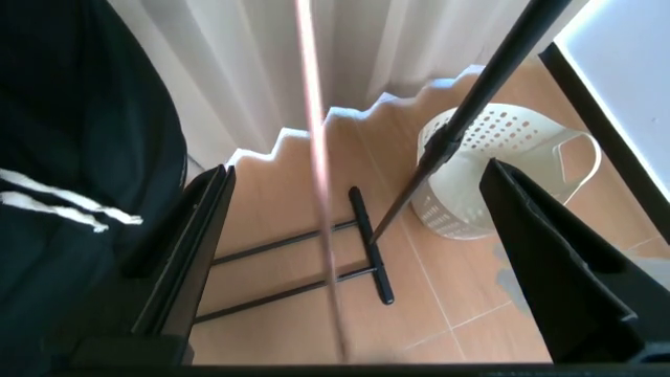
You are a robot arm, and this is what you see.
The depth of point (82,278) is 38.0 cm.
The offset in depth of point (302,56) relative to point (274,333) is -20.7 cm.
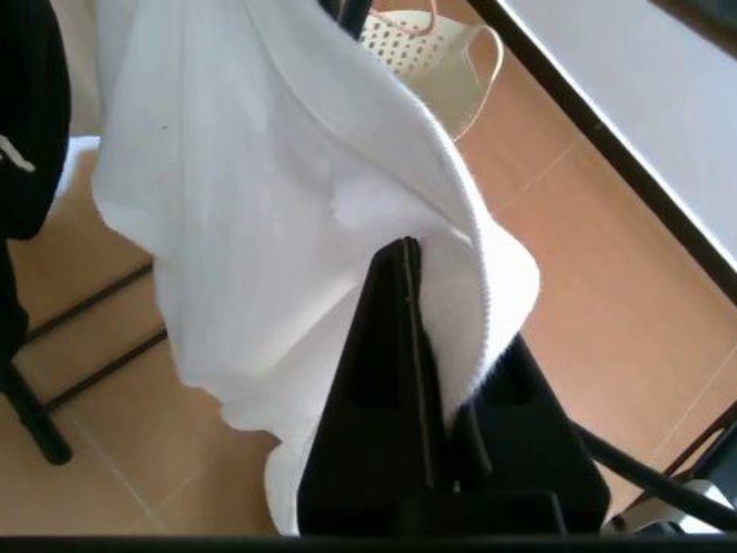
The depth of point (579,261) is 148.7 cm.
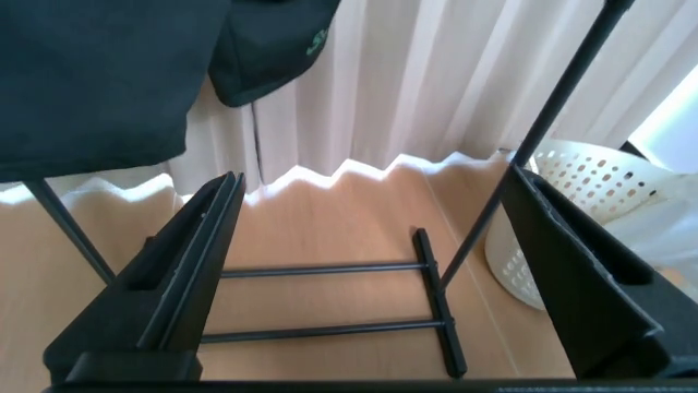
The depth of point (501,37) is 94.7 cm.
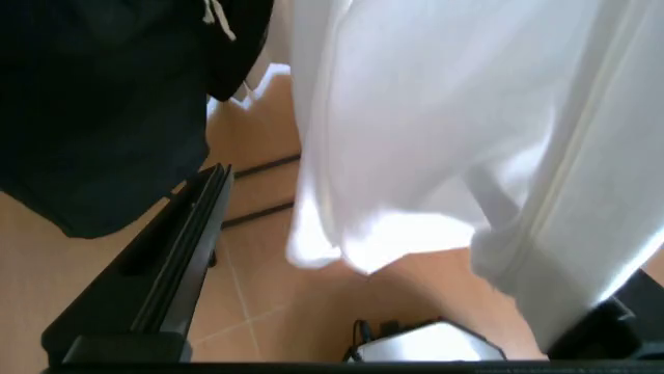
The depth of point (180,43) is 42.7 cm.
